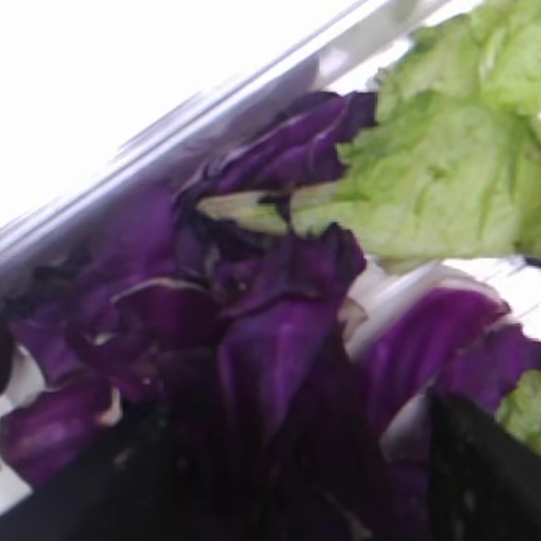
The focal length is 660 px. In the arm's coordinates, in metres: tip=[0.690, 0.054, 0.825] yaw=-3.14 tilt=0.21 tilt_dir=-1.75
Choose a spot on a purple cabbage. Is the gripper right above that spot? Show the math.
Purple cabbage: at (273, 324)
Spot straight below the gripper: (304, 443)
Offset right in the image ≈ -0.006 m
Offset up in the image ≈ 0.023 m
Image right, in the arm's axes = (cos(yaw), sin(yaw)) = (cos(-3.14), sin(-3.14)) = (-1.000, -0.002)
Image up, in the arm's axes = (-sin(yaw), cos(yaw)) = (0.002, -1.000)
Move = offset right · image right + offset up · image up = -0.006 · (-1.000, -0.002) + 0.023 · (0.002, -1.000) = (0.006, -0.023) m
Goal = tip + move = (0.690, 0.054) + (0.006, -0.023) = (0.696, 0.031) m
Length of the move = √(0.006² + (-0.023)²) = 0.024 m
Lined up (within 0.02 m)? 0.024 ≥ 0.02, so no
